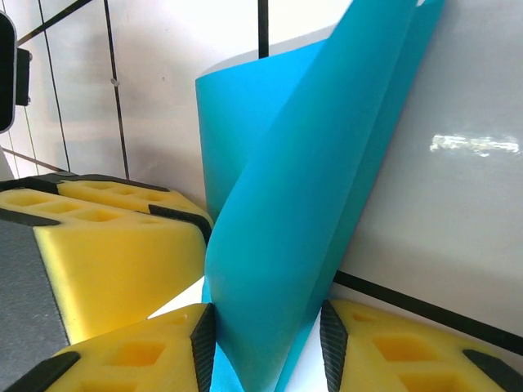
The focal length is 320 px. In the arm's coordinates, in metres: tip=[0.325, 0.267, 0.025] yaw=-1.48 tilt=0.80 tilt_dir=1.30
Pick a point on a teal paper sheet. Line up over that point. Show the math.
Teal paper sheet: at (297, 124)
Spot straight below the gripper: (268, 318)
Offset right in the image ≈ 0.018 m
Offset up in the image ≈ 0.054 m
Image right, in the arm's axes = (cos(yaw), sin(yaw)) = (cos(-1.48), sin(-1.48)) = (0.091, -0.996)
Image up, in the arm's axes = (-sin(yaw), cos(yaw)) = (0.996, 0.091)
Move = offset right × image right + offset up × image up = 0.018 × (0.091, -0.996) + 0.054 × (0.996, 0.091) = (0.055, -0.013) m
Goal = tip + move = (0.325, 0.267) + (0.055, -0.013) = (0.380, 0.254) m
Distance to move = √(0.055² + (-0.013)²) = 0.057 m
Already lined up (within 0.02 m)? 0.057 ≥ 0.02, so no
